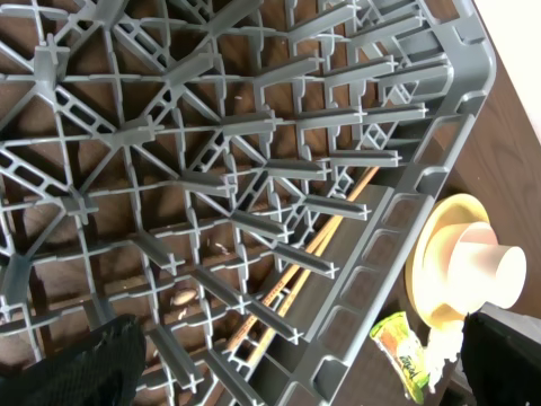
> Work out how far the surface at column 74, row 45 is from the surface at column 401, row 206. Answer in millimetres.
278 millimeters
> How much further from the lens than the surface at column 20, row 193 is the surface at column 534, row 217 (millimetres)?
392 millimeters
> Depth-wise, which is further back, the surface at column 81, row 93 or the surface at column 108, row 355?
the surface at column 81, row 93
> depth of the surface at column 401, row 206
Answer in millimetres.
327 millimeters
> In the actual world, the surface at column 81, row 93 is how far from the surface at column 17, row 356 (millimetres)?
180 millimeters
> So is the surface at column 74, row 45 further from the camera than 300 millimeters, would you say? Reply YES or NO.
NO
